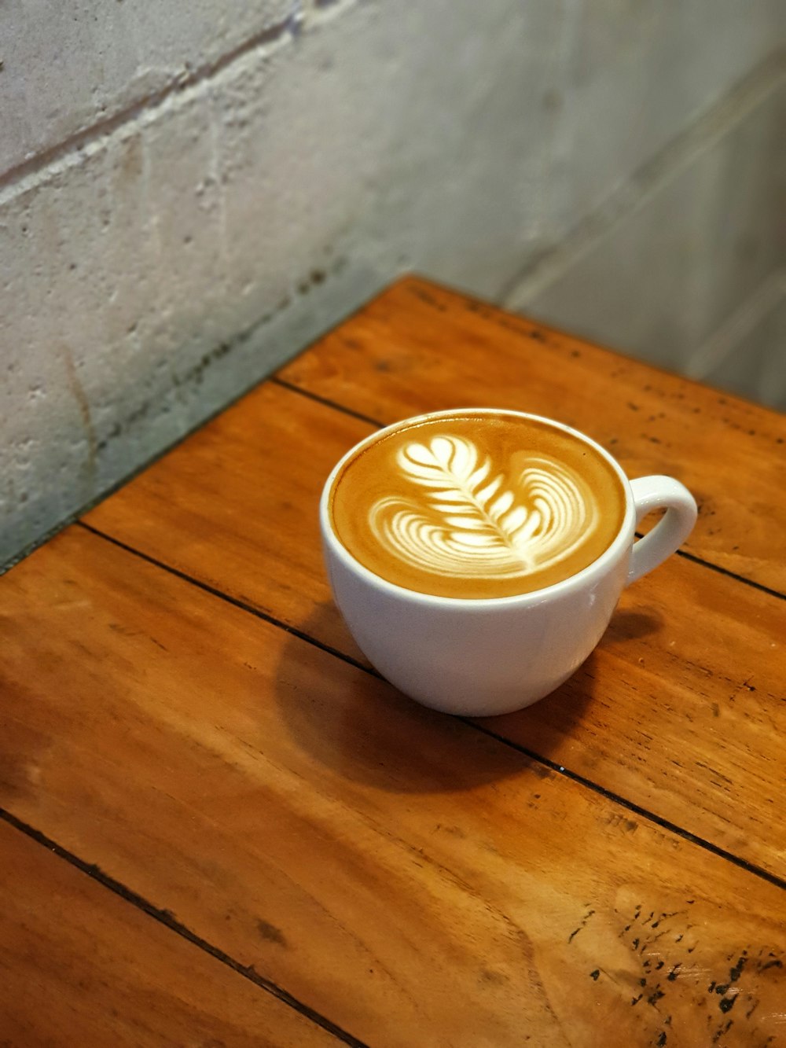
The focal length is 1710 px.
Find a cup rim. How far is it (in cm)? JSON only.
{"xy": [477, 603], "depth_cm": 50.0}
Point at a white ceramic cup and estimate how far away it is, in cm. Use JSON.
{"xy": [499, 628], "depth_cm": 50.4}
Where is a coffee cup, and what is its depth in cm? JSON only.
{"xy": [486, 553], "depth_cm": 52.5}
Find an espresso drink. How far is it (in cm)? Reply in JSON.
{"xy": [477, 504], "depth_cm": 54.4}
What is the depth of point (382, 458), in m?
0.562
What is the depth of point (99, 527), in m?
0.635
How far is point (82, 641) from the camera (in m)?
0.585
